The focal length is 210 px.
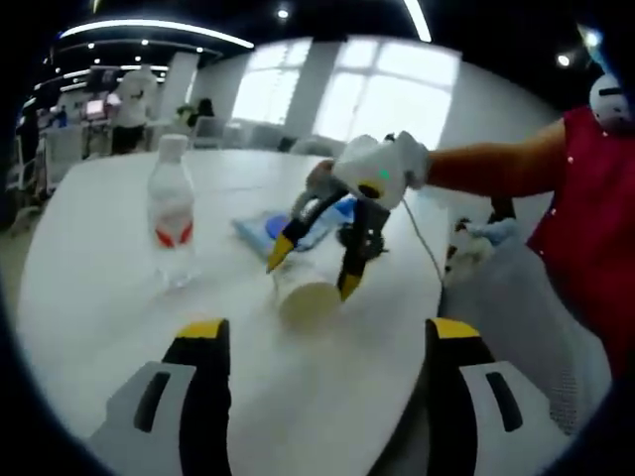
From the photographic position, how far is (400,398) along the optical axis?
165 millimetres

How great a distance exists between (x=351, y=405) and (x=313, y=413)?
1.56 inches

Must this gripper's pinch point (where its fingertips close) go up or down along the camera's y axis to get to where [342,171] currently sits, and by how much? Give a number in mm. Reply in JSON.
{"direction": "up", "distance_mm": 109}

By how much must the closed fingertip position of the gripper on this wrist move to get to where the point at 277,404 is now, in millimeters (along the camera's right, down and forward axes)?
(-41, 100, 13)

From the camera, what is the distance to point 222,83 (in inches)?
149.88

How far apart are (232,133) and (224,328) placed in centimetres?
314.5

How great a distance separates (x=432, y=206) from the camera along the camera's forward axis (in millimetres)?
1311

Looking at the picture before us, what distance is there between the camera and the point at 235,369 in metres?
0.15

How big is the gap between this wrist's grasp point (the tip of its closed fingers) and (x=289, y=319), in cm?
11.1

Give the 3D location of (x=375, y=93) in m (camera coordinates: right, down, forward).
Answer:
(0.660, -1.867, 2.315)

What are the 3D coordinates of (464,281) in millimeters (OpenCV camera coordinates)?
(287, 99, 360)

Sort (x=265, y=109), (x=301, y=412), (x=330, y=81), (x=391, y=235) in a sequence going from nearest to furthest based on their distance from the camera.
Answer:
(x=301, y=412), (x=391, y=235), (x=330, y=81), (x=265, y=109)

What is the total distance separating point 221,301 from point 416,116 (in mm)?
2747

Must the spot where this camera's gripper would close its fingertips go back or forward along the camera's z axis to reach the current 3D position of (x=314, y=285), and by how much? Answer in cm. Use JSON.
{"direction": "forward", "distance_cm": 8.1}

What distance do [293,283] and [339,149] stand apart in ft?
9.45

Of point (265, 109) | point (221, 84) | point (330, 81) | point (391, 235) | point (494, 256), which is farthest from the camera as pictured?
point (221, 84)

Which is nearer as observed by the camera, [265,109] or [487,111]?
[487,111]

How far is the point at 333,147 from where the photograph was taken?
2.84 meters

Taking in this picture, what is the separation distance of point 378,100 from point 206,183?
2.63 m

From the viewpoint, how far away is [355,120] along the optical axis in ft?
8.44

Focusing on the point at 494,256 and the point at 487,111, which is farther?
the point at 487,111

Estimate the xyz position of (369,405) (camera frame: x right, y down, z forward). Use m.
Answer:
(0.043, 0.171, 0.154)

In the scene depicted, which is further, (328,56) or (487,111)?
(328,56)

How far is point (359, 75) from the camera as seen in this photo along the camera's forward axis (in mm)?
2341

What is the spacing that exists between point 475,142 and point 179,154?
8.853ft

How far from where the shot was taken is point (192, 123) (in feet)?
6.89

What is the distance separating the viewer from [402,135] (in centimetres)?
18.1
